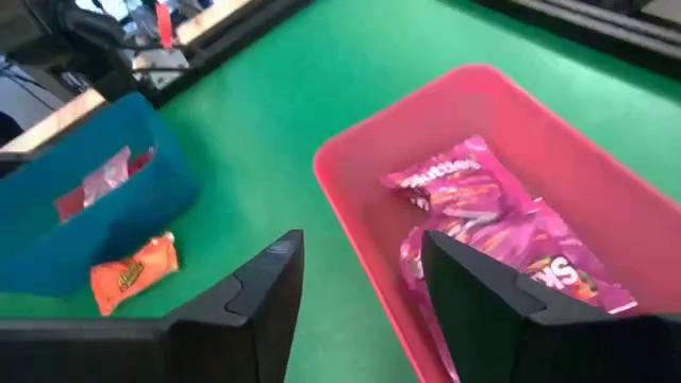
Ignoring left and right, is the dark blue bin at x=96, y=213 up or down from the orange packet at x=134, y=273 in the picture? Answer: up
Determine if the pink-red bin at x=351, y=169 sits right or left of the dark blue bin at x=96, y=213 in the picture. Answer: right
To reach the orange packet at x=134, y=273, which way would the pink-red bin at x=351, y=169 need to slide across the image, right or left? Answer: left
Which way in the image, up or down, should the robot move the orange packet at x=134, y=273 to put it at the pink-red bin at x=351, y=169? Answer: up
